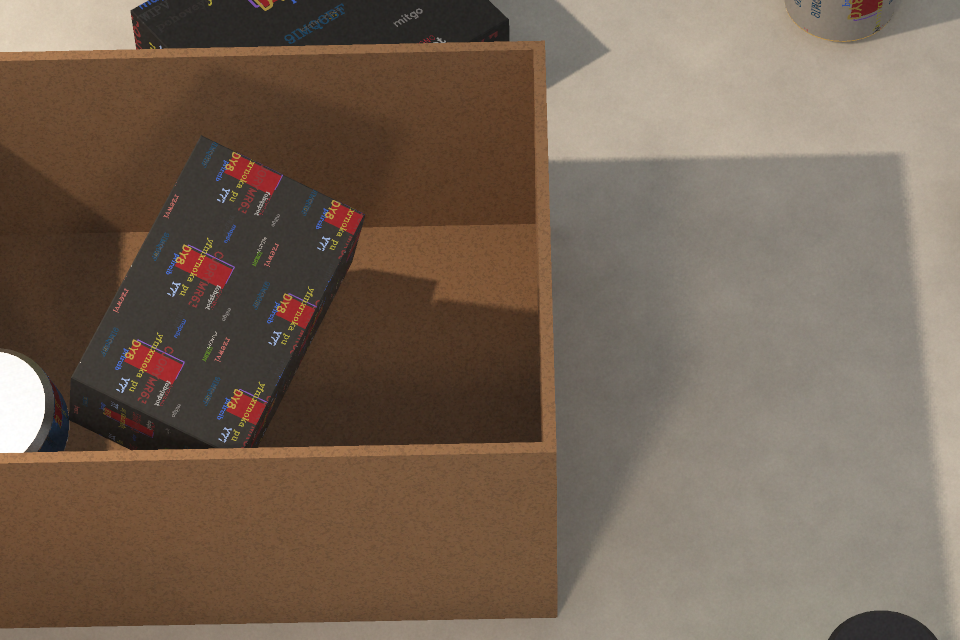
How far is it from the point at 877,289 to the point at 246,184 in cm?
43.8

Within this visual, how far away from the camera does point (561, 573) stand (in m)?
2.02

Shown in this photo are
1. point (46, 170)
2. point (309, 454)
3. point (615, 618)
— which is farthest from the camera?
point (46, 170)

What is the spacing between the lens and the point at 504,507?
1.90m

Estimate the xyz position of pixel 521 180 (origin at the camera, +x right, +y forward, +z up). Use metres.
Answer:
(0.026, 2.136, 0.087)

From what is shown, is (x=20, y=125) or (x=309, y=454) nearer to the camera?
(x=309, y=454)

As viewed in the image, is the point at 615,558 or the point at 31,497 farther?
the point at 615,558

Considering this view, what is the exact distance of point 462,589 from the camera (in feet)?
6.47

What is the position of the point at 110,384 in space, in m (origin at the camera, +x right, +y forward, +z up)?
(-0.204, 1.883, -0.036)

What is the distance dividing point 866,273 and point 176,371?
48.8cm

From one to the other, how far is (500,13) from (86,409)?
44.2cm

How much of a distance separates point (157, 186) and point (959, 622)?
56.8 centimetres

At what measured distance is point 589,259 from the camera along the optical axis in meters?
2.16

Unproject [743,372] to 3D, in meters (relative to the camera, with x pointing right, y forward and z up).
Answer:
(0.162, 2.101, -0.032)

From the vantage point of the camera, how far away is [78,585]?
77.35 inches

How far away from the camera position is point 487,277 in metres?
2.15

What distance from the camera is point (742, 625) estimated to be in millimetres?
1992

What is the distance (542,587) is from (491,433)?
0.14 metres

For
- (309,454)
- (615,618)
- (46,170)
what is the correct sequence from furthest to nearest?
(46,170) → (615,618) → (309,454)

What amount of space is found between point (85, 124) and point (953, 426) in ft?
1.84

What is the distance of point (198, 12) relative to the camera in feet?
7.25

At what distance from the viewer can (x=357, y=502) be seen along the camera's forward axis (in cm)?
189.9
